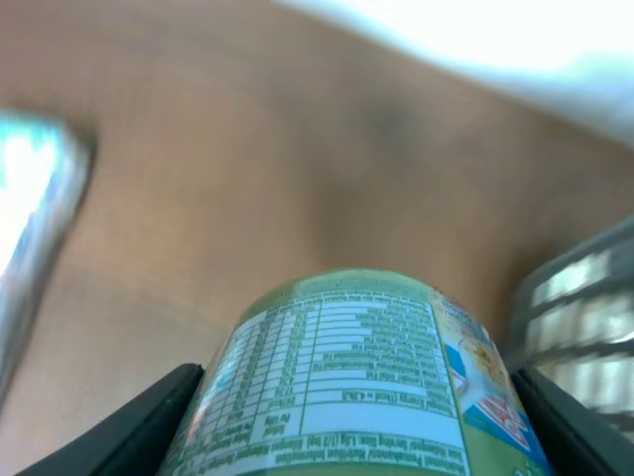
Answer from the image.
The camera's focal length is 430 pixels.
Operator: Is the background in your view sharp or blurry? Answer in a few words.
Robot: It's blurry.
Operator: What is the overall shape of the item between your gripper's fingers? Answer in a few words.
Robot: Rounded, roughly cylindrical.
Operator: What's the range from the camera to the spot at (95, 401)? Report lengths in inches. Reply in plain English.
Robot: Roughly 13.7 inches from the viewpoint.
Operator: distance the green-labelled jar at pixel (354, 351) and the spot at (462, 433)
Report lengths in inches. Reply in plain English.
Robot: Just about 0.8 inches.
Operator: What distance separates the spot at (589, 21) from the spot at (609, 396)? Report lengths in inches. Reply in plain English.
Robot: Best guess: 13.0 inches.
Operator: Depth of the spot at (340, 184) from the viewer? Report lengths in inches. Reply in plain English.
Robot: Approximately 16.8 inches.
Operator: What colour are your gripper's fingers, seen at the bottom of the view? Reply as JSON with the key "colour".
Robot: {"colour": "black"}
